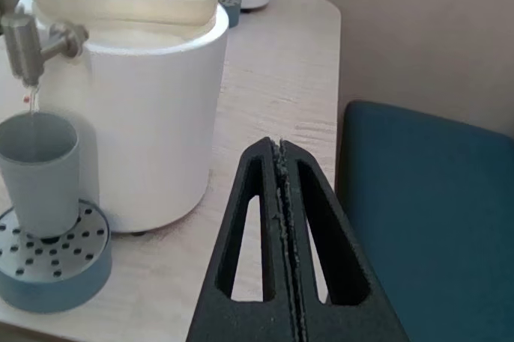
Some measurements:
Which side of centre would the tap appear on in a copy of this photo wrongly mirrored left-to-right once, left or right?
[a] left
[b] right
b

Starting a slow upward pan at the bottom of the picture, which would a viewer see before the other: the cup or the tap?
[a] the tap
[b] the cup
b

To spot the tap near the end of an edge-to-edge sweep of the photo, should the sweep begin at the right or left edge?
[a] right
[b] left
a

